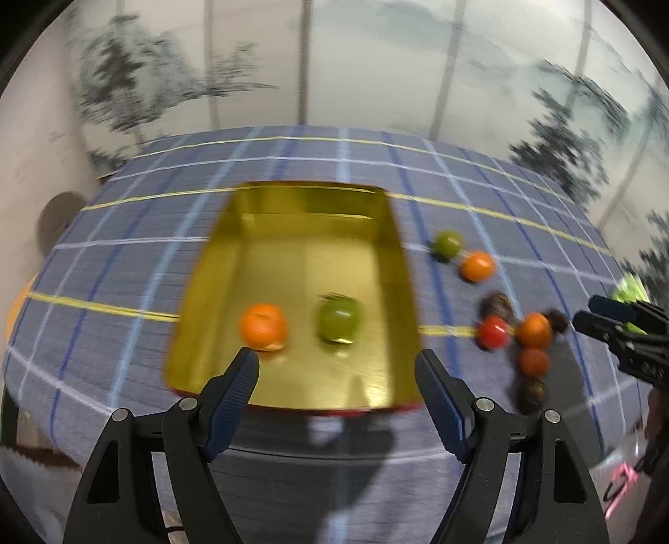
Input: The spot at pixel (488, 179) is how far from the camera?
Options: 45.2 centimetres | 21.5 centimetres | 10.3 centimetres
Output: 45.2 centimetres
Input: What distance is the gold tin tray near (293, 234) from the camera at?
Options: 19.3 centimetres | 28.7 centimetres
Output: 28.7 centimetres
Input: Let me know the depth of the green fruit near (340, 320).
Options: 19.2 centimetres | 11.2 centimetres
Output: 19.2 centimetres
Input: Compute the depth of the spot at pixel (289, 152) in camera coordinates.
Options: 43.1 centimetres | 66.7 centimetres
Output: 43.1 centimetres
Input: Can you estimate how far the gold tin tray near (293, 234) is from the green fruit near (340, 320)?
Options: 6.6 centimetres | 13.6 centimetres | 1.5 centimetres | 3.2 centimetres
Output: 13.6 centimetres
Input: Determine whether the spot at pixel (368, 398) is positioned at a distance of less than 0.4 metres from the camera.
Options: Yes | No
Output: Yes
